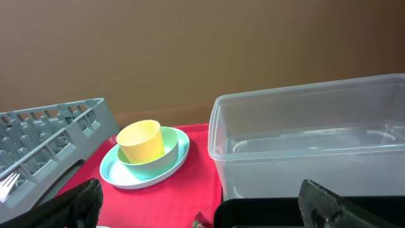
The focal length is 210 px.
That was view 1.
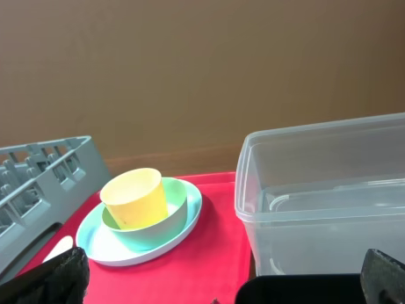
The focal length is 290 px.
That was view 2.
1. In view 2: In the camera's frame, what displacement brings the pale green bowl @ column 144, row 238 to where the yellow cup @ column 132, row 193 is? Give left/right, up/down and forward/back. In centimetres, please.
left 1.2 centimetres / up 5.6 centimetres / back 0.7 centimetres
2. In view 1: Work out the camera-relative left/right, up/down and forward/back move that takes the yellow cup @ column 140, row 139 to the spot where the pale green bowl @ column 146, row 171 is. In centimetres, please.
right 1.3 centimetres / down 5.1 centimetres / back 0.4 centimetres
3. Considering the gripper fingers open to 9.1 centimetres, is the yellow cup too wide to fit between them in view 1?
no
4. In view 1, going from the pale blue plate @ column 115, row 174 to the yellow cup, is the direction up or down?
up
